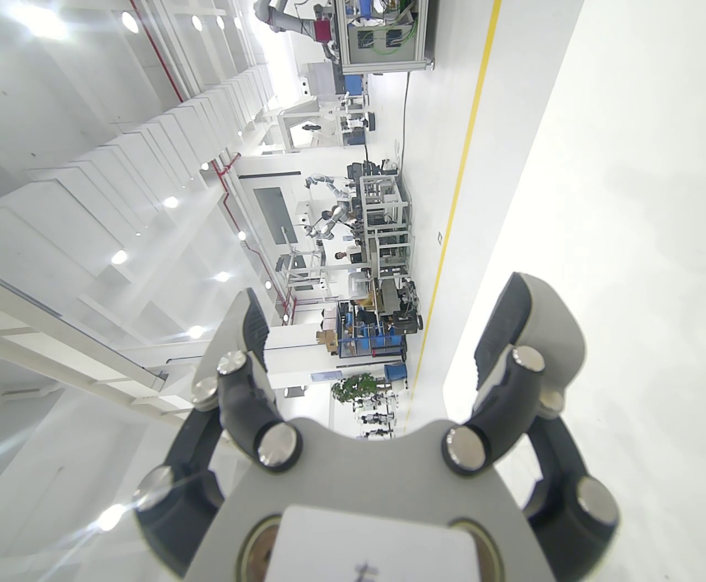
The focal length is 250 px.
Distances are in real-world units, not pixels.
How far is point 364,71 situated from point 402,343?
4.861 meters

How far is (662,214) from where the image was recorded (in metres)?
0.182

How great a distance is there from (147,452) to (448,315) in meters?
5.725

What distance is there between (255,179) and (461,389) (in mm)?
7214

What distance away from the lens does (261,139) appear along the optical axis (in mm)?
6469

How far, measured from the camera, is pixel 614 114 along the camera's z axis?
21.0cm

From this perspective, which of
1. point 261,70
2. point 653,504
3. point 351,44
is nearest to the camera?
point 653,504

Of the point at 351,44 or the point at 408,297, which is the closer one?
the point at 351,44

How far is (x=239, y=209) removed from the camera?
6352 mm

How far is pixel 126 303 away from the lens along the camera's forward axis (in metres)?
3.828

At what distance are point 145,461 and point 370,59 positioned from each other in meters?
6.893

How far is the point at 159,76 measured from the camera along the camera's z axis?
14.812ft

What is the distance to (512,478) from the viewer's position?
41.9cm

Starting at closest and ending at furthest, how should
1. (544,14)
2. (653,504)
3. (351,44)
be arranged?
(653,504)
(544,14)
(351,44)

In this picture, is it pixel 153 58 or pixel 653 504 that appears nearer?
pixel 653 504

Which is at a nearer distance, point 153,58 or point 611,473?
point 611,473

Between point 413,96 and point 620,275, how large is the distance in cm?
382.7

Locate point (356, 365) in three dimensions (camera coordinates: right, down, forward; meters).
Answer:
(-0.400, 2.109, 5.572)

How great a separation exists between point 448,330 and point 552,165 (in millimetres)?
2719

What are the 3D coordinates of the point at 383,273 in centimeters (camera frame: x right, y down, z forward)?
(17.0, 2.5, 477.0)

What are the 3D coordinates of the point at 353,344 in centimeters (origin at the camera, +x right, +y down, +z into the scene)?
(-45.9, 161.9, 554.1)

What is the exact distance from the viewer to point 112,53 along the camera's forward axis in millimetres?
3780

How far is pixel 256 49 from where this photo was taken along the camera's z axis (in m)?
5.779
